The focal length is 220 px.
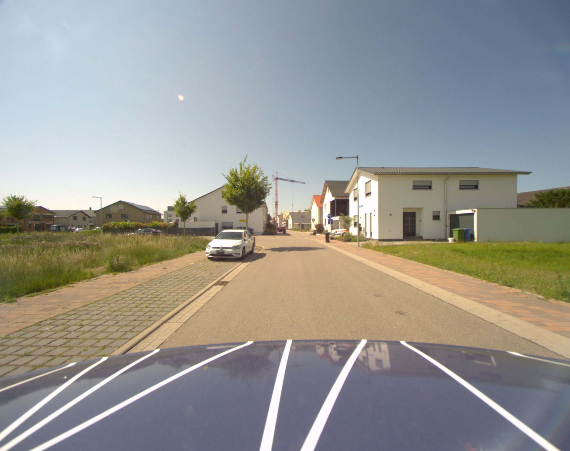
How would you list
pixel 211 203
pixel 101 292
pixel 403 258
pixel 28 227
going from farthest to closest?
pixel 28 227, pixel 211 203, pixel 403 258, pixel 101 292

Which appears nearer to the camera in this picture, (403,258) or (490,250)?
(403,258)

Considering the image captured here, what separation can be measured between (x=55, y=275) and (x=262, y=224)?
3493cm

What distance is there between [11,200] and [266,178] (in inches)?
1296

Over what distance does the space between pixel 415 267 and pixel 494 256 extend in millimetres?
8405

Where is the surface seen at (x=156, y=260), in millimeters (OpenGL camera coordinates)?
(-5661, -1546, -9808)

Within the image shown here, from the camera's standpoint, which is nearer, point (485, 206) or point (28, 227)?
point (485, 206)

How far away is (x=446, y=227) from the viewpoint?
59.9 ft

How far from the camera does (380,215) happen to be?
729 inches

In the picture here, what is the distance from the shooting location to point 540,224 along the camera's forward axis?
1534 cm

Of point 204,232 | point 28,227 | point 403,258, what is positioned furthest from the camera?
point 28,227

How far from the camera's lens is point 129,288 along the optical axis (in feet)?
20.0

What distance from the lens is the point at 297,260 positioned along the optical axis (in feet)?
36.3

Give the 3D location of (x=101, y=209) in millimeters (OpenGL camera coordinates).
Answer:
(-53037, 4708, -65240)

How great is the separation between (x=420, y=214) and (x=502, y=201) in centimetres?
670

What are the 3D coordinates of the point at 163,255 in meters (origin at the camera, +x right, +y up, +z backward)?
(-5.78, -1.45, -10.62)

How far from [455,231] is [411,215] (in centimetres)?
395

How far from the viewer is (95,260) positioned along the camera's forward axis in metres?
8.92

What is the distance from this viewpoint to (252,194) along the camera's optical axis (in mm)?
15593

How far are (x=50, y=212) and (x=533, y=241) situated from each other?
10554 centimetres

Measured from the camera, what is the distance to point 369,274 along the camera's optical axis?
7446 mm

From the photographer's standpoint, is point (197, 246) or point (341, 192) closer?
point (197, 246)

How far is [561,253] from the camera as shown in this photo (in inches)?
506
